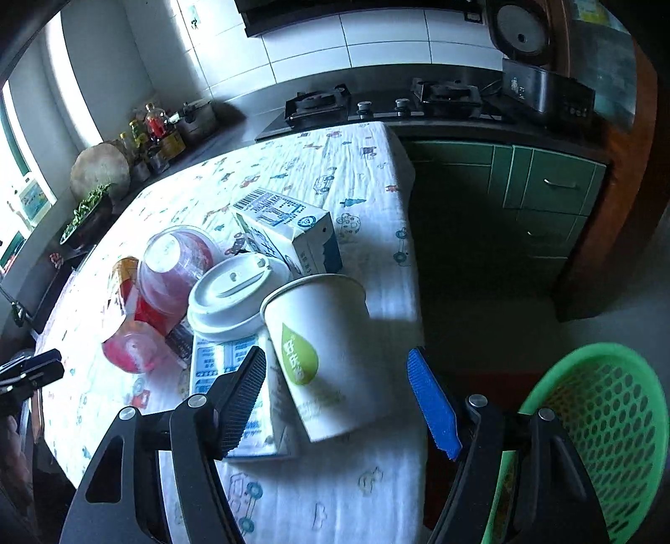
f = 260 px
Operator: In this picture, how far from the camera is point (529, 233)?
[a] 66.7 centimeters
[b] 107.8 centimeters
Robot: [a] 66.7 centimeters
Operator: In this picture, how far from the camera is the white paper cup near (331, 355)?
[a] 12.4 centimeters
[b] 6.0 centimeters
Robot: [a] 12.4 centimeters
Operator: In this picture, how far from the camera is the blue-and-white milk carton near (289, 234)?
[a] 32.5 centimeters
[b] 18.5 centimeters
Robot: [b] 18.5 centimeters
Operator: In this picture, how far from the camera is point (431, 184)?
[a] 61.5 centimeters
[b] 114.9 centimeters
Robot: [a] 61.5 centimeters
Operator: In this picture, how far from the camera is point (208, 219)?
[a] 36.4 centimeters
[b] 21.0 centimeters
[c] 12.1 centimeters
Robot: [a] 36.4 centimeters
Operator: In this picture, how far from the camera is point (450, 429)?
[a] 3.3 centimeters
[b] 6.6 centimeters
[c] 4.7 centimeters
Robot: [b] 6.6 centimeters
